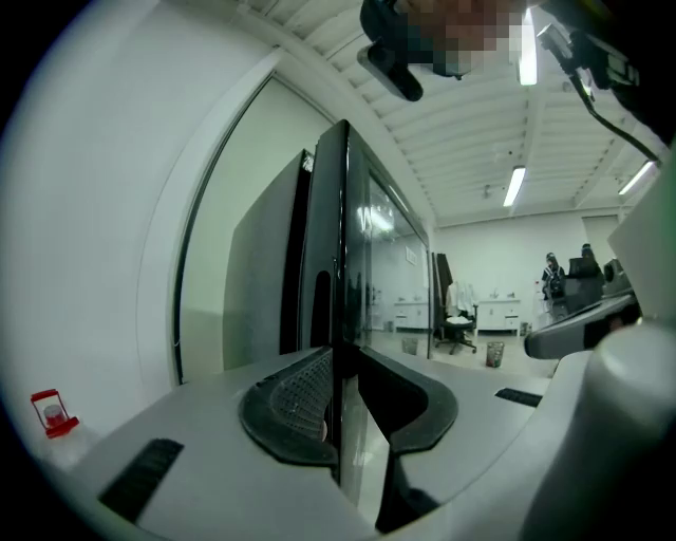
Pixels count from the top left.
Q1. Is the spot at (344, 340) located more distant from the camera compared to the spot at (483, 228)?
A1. No.

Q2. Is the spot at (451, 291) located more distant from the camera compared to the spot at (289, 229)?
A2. Yes.

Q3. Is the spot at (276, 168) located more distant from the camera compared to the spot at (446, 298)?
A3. No.

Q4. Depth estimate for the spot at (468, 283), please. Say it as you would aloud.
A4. Two hundred sixty-one centimetres.

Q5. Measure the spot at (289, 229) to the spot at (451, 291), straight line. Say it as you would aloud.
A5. Three hundred forty-five centimetres.

